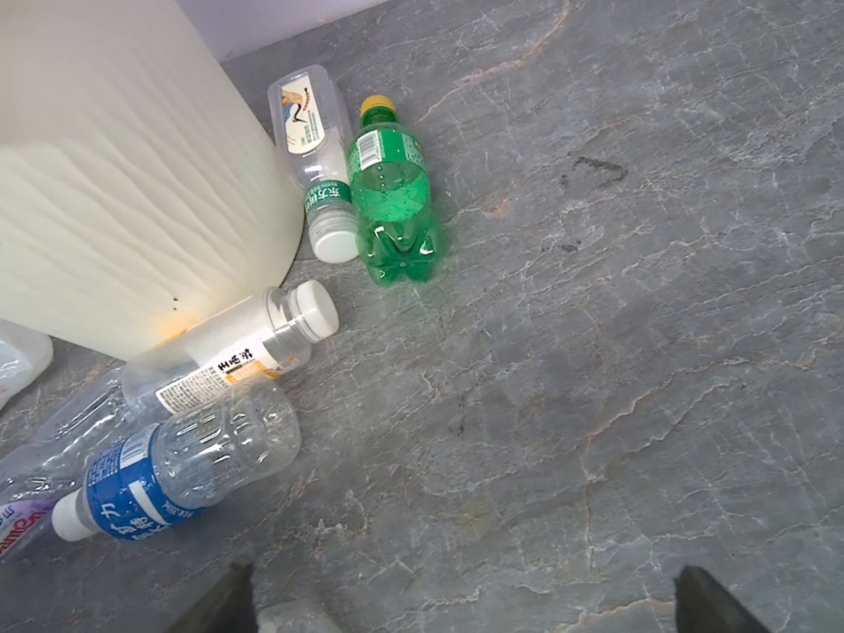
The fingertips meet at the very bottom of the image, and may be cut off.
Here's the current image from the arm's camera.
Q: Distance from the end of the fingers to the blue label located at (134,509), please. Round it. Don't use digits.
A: thirty centimetres
